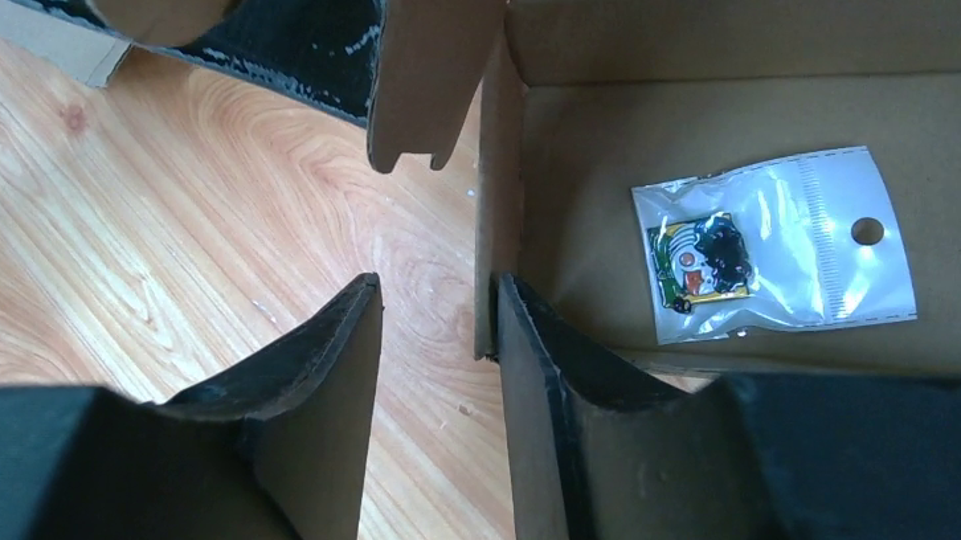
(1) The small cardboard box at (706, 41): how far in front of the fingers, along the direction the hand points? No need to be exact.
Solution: 0.07 m.
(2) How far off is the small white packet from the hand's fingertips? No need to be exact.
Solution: 0.11 m.
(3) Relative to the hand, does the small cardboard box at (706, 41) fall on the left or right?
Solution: Right.
